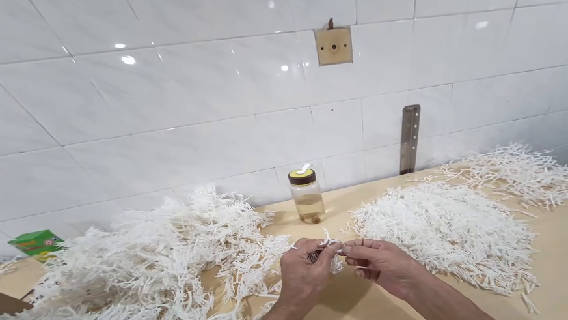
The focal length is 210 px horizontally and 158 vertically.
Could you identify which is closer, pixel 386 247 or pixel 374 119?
pixel 386 247

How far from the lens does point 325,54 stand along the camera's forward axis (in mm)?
536

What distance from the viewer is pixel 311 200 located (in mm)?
504

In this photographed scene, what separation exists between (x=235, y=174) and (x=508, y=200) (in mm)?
732

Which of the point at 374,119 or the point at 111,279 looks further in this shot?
the point at 374,119

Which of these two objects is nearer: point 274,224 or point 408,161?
point 274,224

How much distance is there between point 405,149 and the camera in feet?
2.229

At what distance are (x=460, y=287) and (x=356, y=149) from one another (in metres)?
0.495

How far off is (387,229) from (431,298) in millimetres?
194

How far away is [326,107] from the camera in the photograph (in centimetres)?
58.6

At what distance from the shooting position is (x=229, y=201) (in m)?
0.586

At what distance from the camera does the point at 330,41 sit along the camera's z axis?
527 millimetres

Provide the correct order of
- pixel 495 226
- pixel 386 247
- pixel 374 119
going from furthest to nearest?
pixel 374 119, pixel 495 226, pixel 386 247

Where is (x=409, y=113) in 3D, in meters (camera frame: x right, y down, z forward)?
(0.376, -0.184, 0.615)

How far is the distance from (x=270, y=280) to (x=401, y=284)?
0.239 m

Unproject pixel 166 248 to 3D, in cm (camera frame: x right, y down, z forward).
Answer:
(-23.0, 23.1, 40.1)

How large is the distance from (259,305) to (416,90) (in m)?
0.791

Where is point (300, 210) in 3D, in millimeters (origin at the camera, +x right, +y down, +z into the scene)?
(44, 176, 518)

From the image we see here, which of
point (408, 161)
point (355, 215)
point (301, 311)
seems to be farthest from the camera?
point (408, 161)

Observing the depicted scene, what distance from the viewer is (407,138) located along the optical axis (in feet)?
2.166

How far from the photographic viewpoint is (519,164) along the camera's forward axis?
1.722 feet

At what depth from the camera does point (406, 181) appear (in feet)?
2.089

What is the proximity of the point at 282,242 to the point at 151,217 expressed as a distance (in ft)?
1.013
